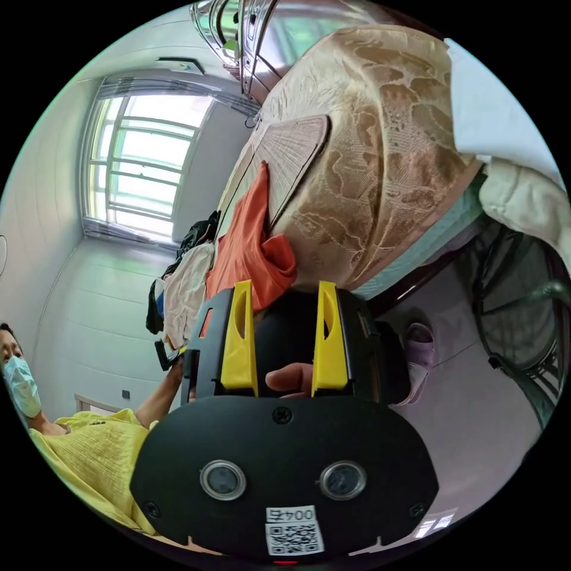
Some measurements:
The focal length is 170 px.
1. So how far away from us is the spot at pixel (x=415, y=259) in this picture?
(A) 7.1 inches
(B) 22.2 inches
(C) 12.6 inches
(A) 7.1 inches
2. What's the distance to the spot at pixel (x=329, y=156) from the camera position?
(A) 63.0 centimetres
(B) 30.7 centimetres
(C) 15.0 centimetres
(C) 15.0 centimetres
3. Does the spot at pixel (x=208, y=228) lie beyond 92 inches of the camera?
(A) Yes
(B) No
(B) No
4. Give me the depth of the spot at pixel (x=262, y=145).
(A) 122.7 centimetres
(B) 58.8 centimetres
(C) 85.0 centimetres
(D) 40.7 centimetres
(B) 58.8 centimetres
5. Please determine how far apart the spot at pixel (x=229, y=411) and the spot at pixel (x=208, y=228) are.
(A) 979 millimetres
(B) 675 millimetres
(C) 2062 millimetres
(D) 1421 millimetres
(D) 1421 millimetres
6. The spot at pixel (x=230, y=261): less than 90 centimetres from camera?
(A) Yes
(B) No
(A) Yes
